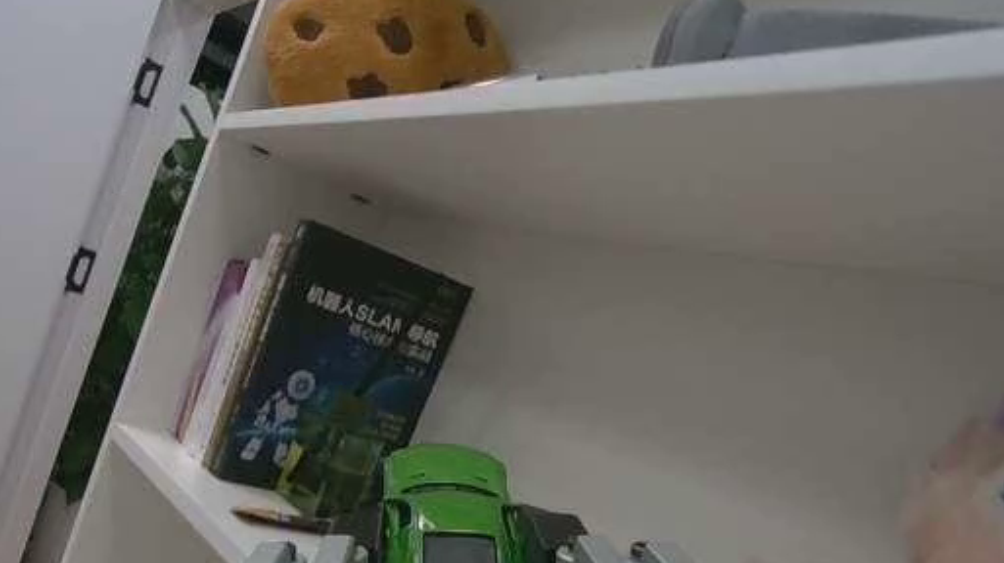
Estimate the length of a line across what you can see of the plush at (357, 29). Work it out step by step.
Physical size ≈ 23.6 cm
Edge pixels: (265, 40), (485, 15)
Apparent size = √((485 - 265)² + (40 - 15)²) = 221 px
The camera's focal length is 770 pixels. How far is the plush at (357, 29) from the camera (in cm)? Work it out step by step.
Distance = focal length × physical size / apparent size = 770 × 23.6 / 221 = 82.2 cm
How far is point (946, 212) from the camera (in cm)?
36.9
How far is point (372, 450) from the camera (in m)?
0.70
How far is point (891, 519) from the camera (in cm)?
45.5
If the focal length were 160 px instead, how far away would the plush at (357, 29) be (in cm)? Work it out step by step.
Distance = focal length × physical size / apparent size = 160 × 23.6 / 221 = 17.1 cm
